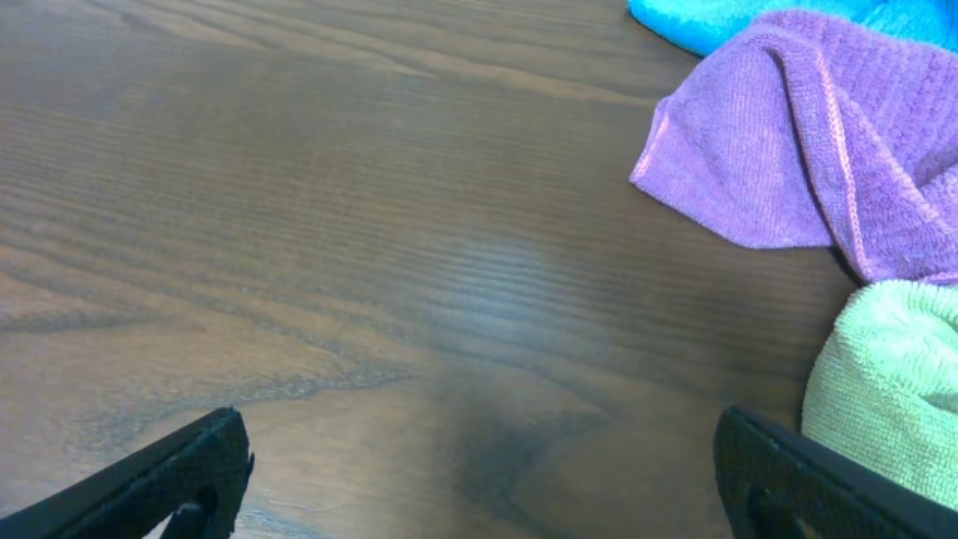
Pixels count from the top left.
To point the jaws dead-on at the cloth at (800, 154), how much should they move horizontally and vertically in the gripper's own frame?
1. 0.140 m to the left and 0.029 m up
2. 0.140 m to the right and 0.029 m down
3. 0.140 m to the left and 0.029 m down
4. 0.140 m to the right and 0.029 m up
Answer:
4.
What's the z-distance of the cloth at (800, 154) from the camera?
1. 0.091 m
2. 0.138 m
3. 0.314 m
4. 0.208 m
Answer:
4.
